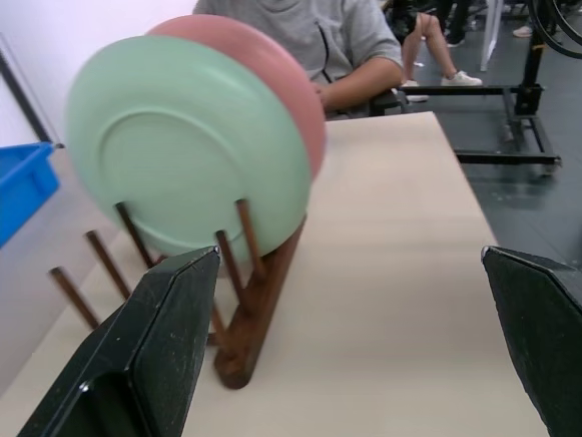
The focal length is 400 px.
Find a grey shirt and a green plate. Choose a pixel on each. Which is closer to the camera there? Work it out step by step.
Grey shirt: pixel (333, 35), depth ≈ 92.9 cm
Green plate: pixel (178, 134), depth ≈ 27.1 cm
Comparison: 27.1 < 92.9
Answer: green plate
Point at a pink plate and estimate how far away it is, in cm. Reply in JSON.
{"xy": [234, 39], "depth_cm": 29.6}
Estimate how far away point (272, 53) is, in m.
0.305
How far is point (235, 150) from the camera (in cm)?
27.5
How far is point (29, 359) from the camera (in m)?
0.302
